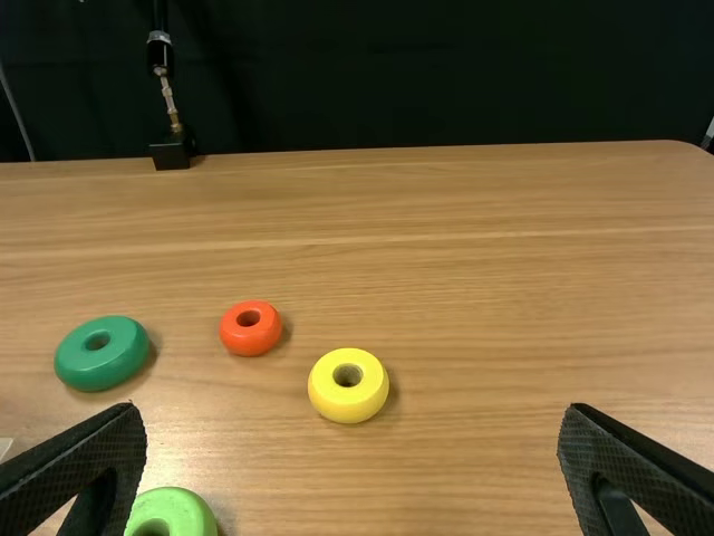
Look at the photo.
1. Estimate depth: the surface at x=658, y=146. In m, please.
0.570 m
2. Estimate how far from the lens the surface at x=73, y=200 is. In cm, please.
50.6 cm
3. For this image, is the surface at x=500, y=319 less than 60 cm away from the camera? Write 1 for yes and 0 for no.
1
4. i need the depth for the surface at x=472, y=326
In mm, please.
317 mm
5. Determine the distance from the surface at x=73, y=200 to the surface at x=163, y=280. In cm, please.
23.0 cm
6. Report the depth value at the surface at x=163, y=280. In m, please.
0.375 m
